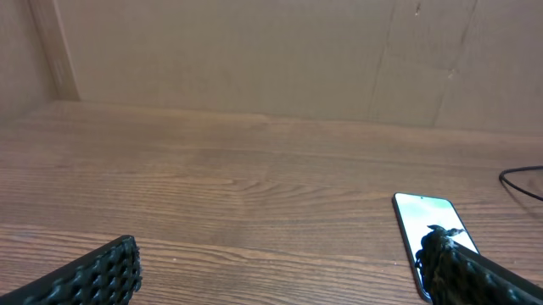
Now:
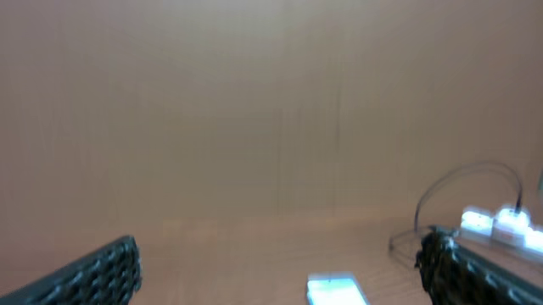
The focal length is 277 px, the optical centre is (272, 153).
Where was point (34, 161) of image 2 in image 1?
[136, 38]
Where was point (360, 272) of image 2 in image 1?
[460, 196]
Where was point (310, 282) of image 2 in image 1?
[398, 194]
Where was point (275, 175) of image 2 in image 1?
[371, 80]
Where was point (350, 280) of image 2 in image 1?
[447, 201]
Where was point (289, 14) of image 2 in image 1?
out of view
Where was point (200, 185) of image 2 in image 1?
[288, 82]
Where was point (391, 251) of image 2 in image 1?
[502, 183]
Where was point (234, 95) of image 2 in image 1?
out of view
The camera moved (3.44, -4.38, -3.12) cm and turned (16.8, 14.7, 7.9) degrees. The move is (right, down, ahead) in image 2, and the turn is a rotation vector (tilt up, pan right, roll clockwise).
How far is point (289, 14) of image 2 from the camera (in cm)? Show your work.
Same point in image 1: out of view, so can't triangulate
Estimated depth ≈ 58.8 cm
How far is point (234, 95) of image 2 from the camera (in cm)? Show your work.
Same point in image 1: out of view, so can't triangulate
Estimated depth ≈ 59.8 cm
